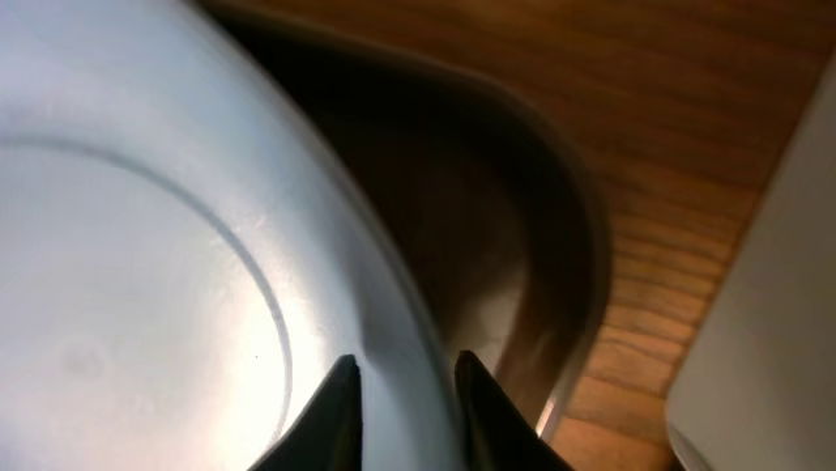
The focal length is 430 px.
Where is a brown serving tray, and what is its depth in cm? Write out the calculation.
Position in the image: (472, 178)
Edges: (380, 217), (529, 111)
Size in pixels = √((529 − 380)² + (217 − 111)²) = 183 px
True size ≈ 4.4 cm
Depth = focal length × true size / size in pixels = 430 × 4.4 / 183 = 10.3 cm
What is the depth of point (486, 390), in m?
0.078
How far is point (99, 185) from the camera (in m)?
0.105
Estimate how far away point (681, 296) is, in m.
0.114
